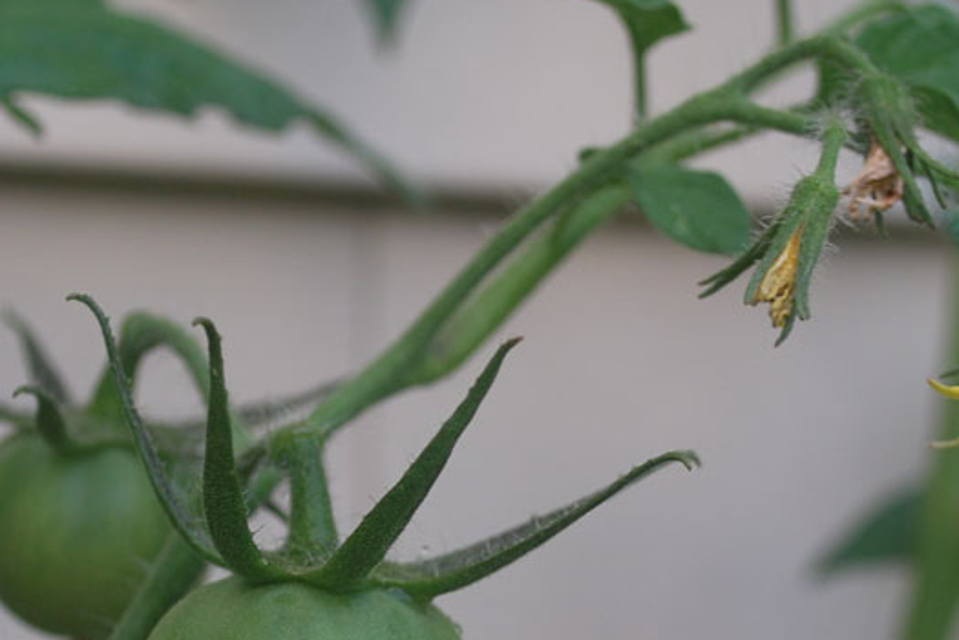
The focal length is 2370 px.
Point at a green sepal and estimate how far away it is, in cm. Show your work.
Pixel: (512, 540)
Edges: (384, 584), (695, 456)
Size in the image = √((695 − 384)² + (584 − 456)²) = 336 px
Actual size ≈ 3.3 cm
Distance from the camera = focal length × actual size ÷ size in the image = 2370 × 3.3 ÷ 336 = 23.3 cm
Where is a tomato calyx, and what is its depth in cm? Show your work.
Pixel: (311, 494)
Edges: (143, 456), (695, 465)
Size in the image = √((695 − 143)² + (465 − 456)²) = 552 px
Actual size ≈ 5.3 cm
Distance from the camera = focal length × actual size ÷ size in the image = 2370 × 5.3 ÷ 552 = 22.8 cm
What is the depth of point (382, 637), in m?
0.231
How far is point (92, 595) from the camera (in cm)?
27.0
